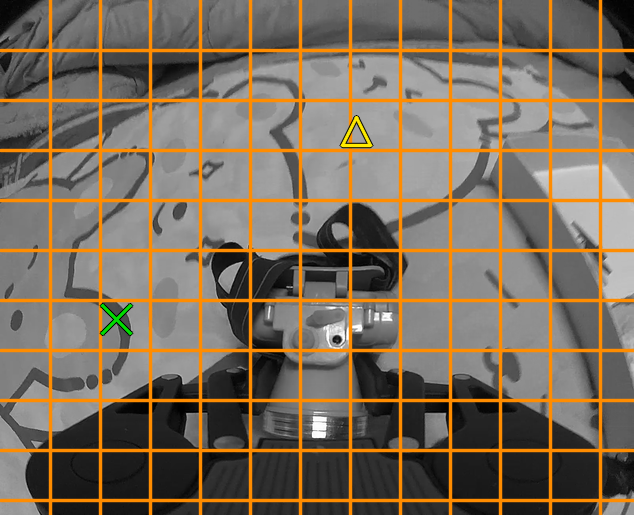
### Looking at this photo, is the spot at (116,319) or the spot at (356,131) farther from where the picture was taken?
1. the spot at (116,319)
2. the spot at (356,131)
2

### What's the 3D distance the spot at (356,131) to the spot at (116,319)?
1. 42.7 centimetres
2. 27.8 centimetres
2

